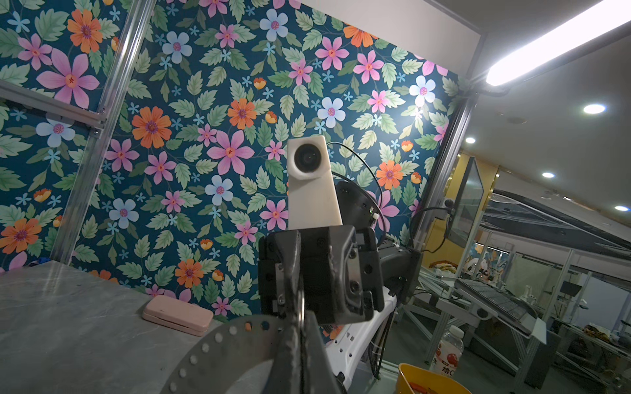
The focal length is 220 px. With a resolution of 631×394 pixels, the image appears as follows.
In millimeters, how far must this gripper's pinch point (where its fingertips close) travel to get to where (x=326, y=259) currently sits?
83

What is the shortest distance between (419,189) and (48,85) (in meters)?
1.02

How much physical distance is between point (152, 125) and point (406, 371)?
1052 mm

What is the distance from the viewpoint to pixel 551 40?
0.46 m

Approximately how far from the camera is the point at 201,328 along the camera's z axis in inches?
22.38

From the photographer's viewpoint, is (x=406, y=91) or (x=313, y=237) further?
(x=406, y=91)

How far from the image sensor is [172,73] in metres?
0.67

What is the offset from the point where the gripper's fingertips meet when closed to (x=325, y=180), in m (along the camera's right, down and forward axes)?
(0.020, -0.066, 0.098)

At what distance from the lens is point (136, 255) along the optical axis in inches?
27.46

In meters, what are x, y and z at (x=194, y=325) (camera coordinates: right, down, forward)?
(-0.277, 0.303, 0.565)

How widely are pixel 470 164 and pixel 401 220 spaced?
0.25 meters

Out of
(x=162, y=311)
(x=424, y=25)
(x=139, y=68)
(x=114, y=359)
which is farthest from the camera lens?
(x=424, y=25)

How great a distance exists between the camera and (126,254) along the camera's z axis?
69.5cm

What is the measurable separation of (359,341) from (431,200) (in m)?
0.48

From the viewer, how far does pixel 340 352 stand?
41.2 centimetres

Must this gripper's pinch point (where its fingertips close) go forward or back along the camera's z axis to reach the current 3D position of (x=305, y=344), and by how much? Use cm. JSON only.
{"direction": "back", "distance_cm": 2.0}

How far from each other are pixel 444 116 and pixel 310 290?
774 mm

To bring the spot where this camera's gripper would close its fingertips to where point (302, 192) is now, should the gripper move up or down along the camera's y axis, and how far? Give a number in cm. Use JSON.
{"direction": "up", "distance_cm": 5.7}

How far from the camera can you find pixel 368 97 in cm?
69.5

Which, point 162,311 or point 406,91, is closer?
point 162,311

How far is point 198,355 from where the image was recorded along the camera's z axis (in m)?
0.10

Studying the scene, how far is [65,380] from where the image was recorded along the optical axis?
37.1 cm

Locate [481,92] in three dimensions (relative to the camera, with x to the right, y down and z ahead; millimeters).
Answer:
(535, -299, 656)

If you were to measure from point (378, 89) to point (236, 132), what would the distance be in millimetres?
463

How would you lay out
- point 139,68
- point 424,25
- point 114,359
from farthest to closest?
point 424,25 > point 139,68 > point 114,359

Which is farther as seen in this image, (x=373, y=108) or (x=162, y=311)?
(x=373, y=108)

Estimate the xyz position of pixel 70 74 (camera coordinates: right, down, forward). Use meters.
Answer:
(-0.569, -0.288, 0.540)
